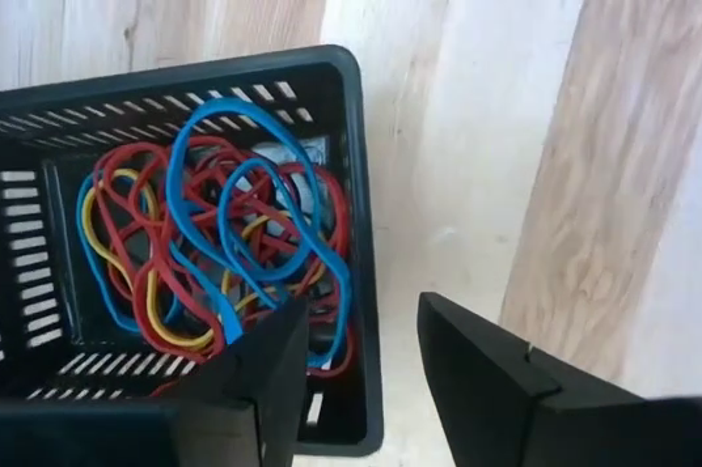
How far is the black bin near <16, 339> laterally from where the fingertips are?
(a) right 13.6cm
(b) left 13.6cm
b
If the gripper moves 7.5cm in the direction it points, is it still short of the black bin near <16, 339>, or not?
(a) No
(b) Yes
a
